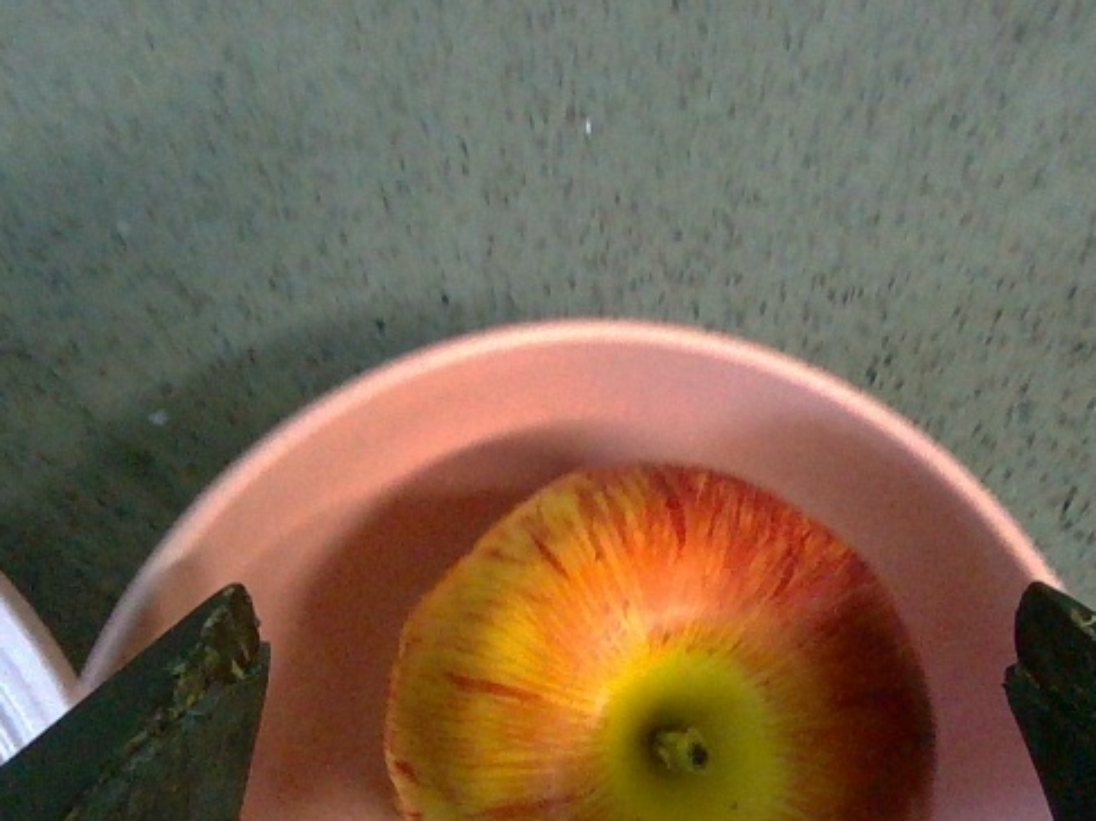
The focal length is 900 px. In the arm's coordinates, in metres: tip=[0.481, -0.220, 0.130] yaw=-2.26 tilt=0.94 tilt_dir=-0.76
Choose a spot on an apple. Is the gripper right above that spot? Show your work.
Apple: pixel (659, 722)
Spot straight below the gripper: (615, 601)
Error right in the image ≈ 0.005 m
Error up in the image ≈ -0.014 m
Image right, in the arm's axes = (cos(yaw), sin(yaw)) = (cos(-2.26), sin(-2.26)) = (-0.636, -0.772)
Image up, in the arm's axes = (-sin(yaw), cos(yaw)) = (0.772, -0.636)
Move = error right · image right + error up · image up = 0.005 · (-0.636, -0.772) + (-0.014) · (0.772, -0.636) = (-0.014, 0.005) m
Goal = tip + move = (0.481, -0.220) + (-0.014, 0.005) = (0.467, -0.215) m
Length of the move = √((-0.014)² + 0.005²) = 0.015 m
Lined up (within 0.02 m)? 0.015 < 0.02, so yes
